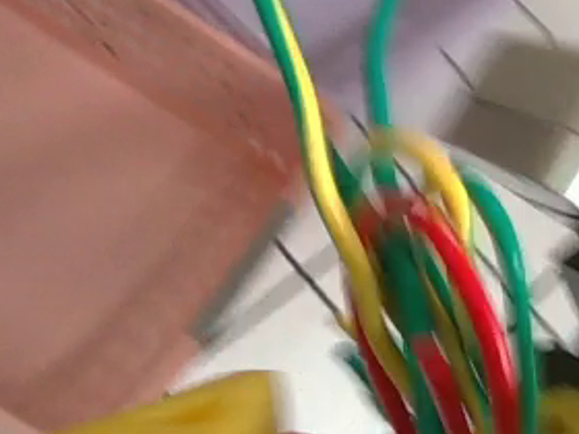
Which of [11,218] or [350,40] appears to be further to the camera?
[350,40]

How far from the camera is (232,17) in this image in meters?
0.45

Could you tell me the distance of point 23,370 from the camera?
16.68 inches

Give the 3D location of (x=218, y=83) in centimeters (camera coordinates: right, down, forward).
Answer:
(-3.9, -7.5, 46.4)

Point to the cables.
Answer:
(431, 315)

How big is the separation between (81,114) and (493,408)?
0.42 meters

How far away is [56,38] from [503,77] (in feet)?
1.38

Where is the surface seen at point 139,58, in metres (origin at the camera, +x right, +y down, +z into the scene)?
(-0.085, -0.091, 0.482)

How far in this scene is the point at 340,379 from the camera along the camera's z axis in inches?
18.07

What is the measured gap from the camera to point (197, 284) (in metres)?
0.46

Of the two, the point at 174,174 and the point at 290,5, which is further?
the point at 290,5

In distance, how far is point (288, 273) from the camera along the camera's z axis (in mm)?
480

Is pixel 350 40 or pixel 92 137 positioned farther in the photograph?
pixel 350 40

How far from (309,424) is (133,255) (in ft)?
0.42

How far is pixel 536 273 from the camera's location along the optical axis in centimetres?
51.8

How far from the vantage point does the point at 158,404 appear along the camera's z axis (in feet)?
0.29

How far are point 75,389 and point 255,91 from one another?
0.564ft

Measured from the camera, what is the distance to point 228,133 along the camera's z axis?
0.49 meters
